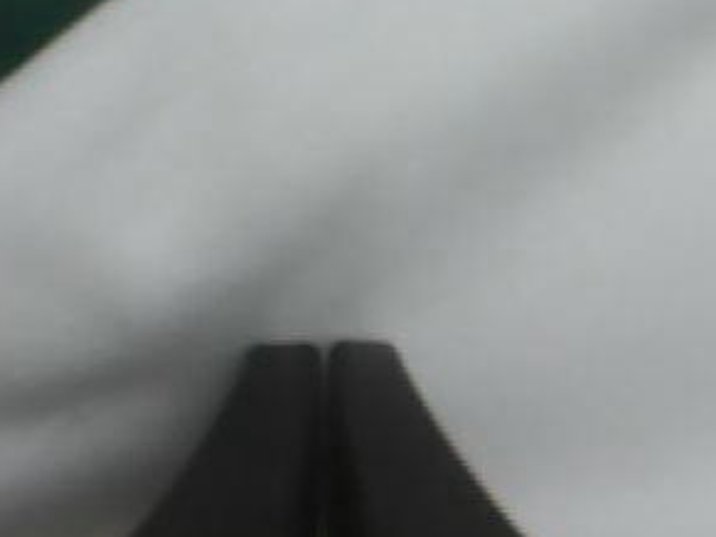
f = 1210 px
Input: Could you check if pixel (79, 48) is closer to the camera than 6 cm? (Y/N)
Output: N.
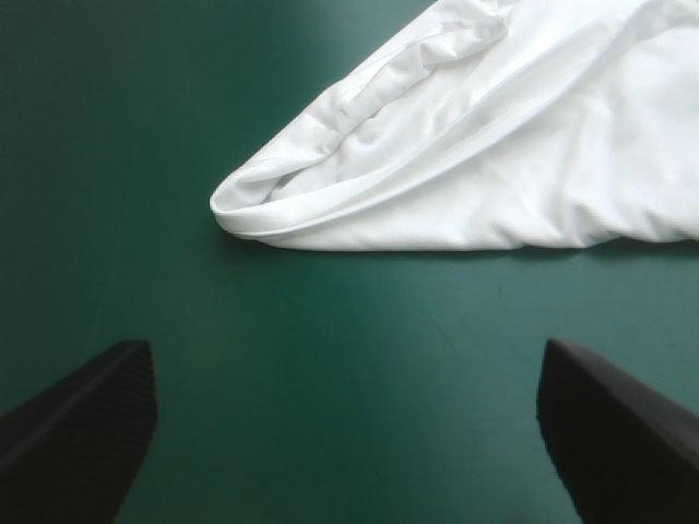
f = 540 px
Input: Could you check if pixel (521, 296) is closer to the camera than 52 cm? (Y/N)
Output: Y.
